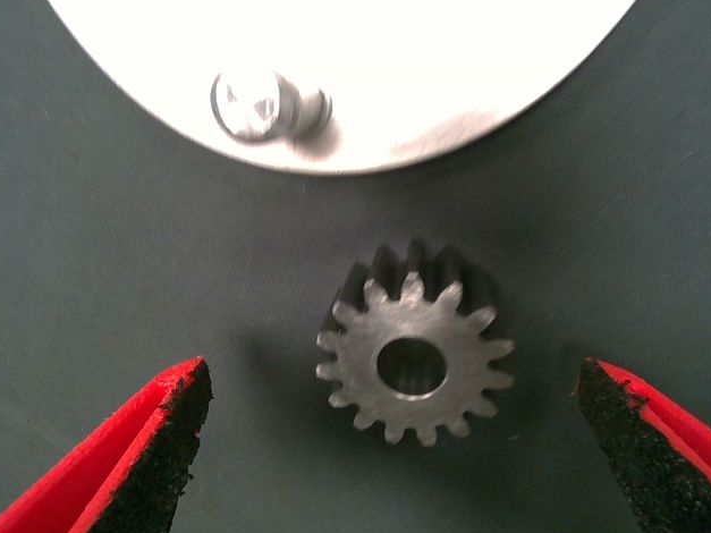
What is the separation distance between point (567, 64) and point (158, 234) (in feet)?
0.339

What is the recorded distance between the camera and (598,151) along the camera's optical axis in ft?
0.306

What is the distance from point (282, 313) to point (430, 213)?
0.155 ft

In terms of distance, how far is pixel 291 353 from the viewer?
12.1 centimetres

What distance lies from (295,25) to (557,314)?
3.48 inches

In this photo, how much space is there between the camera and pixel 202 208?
0.366 feet

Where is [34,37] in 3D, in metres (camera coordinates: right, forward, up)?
(-0.076, 0.103, 0.054)

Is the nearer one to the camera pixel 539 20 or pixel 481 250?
pixel 539 20

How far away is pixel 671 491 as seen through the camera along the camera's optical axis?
2.70 inches

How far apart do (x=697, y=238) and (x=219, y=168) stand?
112 mm

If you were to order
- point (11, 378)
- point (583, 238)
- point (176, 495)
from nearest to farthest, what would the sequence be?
point (176, 495)
point (583, 238)
point (11, 378)

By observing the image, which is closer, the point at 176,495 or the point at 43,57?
the point at 176,495

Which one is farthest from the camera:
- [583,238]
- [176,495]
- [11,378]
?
[11,378]

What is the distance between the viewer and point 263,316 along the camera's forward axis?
11.9 centimetres

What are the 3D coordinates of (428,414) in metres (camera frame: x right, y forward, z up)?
(0.016, 0.096, -0.033)

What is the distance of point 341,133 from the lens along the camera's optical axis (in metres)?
0.094

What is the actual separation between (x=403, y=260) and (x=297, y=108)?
47 millimetres

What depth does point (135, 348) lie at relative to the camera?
13.0 centimetres

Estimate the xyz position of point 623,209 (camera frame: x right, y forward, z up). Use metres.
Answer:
(0.060, 0.096, 0.013)

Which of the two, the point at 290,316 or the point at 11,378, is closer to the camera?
the point at 290,316

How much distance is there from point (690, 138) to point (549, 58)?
0.117ft

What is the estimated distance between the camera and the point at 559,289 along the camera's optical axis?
0.342 ft

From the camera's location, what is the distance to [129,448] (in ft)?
0.227
